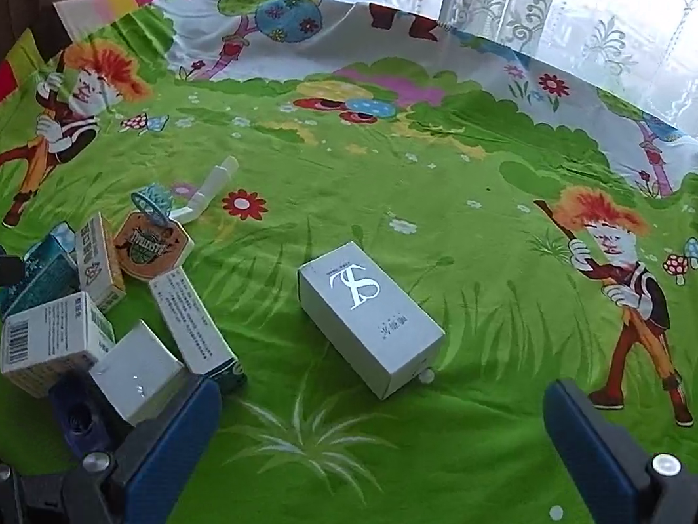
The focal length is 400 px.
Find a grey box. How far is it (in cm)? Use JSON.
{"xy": [371, 318], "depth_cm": 21.7}
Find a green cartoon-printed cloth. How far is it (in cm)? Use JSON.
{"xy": [443, 182], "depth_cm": 36.4}
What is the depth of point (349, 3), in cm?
49.7
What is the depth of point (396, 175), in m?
0.360
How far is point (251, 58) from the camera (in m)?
0.481
